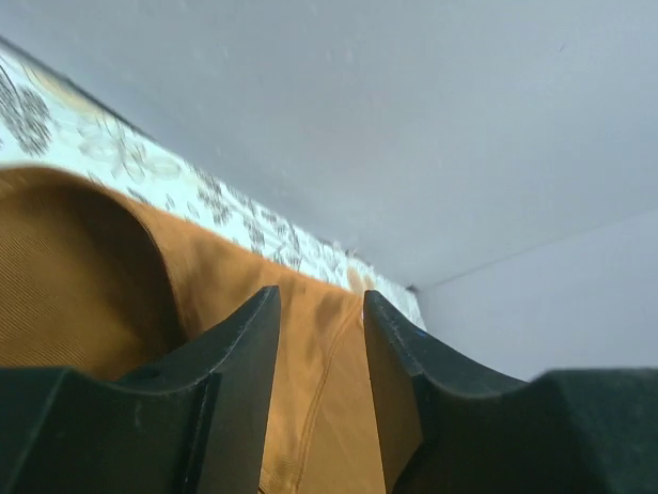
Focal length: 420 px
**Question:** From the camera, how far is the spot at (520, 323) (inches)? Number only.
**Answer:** 22.6

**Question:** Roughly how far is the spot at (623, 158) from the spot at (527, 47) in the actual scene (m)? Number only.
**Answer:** 0.241

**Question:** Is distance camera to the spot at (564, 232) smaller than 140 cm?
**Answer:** yes

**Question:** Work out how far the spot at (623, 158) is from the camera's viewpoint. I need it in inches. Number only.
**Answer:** 15.4

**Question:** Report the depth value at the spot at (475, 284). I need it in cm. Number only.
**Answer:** 61.3

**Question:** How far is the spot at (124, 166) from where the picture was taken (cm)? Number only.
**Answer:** 15.0

